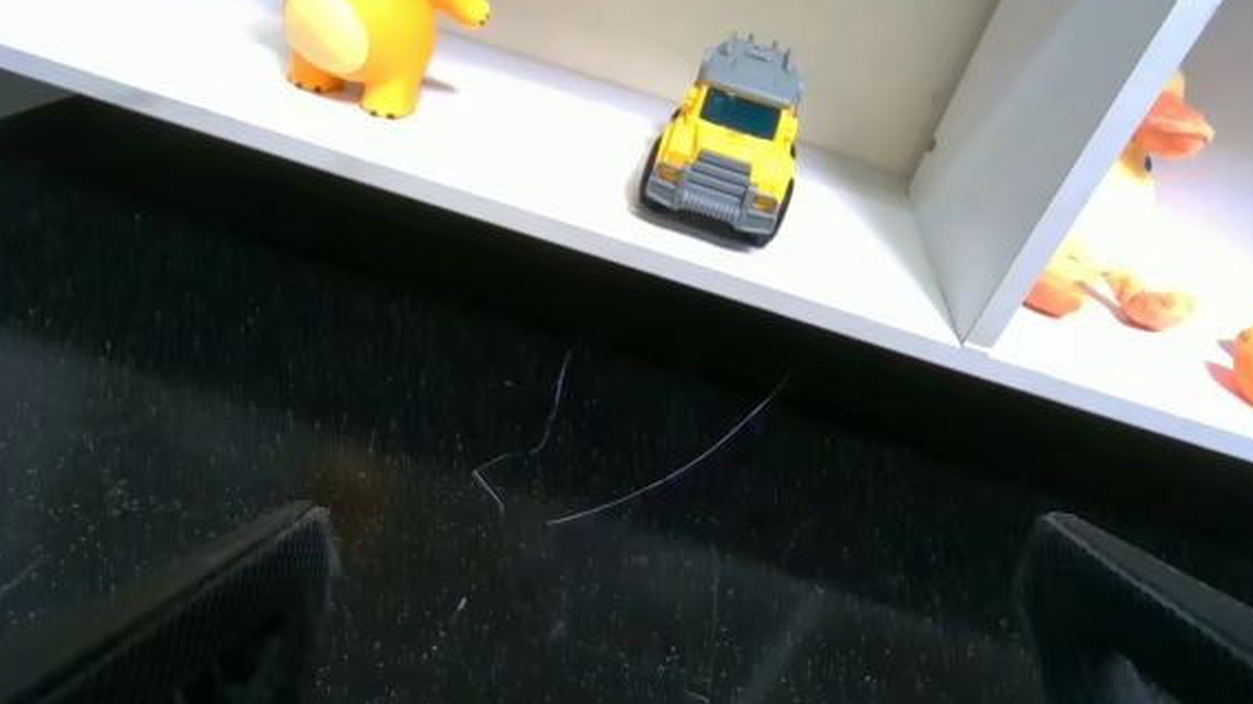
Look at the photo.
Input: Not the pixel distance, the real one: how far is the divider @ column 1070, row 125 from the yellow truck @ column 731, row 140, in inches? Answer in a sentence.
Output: Between the divider @ column 1070, row 125 and the yellow truck @ column 731, row 140, the distance is 5 in.
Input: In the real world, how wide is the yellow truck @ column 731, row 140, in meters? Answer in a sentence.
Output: Side to side, the width of the yellow truck @ column 731, row 140 is about 0.05 m.
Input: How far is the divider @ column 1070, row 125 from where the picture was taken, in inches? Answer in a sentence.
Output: From the viewpoint of this photo, the divider @ column 1070, row 125 is 10 in away.
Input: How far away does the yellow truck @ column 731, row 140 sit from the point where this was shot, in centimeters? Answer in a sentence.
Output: The yellow truck @ column 731, row 140 appears at a camera distance of 29 cm.
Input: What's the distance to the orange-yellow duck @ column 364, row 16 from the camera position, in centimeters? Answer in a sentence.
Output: Relative to the camera, the orange-yellow duck @ column 364, row 16 sits at a depth of 31 cm.
